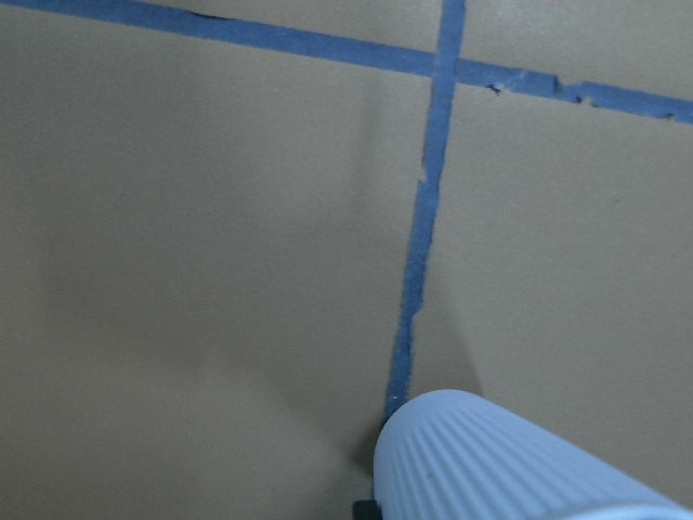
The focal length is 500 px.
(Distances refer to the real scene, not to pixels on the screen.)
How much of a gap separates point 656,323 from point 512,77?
0.123 m

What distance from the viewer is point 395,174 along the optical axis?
208 millimetres

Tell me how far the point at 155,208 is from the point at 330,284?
77 millimetres

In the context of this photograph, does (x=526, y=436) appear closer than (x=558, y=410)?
Yes

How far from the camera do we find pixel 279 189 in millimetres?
205

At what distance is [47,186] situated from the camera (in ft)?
0.650

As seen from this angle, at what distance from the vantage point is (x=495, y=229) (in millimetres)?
211

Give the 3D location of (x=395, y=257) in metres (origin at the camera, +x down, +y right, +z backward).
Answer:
(-0.002, 0.020, -0.209)

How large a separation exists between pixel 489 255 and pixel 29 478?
0.682 ft

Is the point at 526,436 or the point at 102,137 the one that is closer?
the point at 526,436

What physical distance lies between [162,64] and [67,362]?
0.125 metres

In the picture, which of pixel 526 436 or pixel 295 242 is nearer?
pixel 526 436

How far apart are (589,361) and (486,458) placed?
101 mm

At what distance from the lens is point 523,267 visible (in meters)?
0.213

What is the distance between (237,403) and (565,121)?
18.0 cm

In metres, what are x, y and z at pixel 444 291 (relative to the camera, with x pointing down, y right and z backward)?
(0.012, 0.041, -0.211)

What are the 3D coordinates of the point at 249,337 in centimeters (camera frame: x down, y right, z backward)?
(3.0, -4.0, -20.5)

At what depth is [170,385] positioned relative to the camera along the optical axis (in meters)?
0.204

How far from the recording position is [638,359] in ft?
0.715

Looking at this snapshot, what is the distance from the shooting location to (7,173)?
197 mm

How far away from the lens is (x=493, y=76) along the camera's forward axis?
209 millimetres
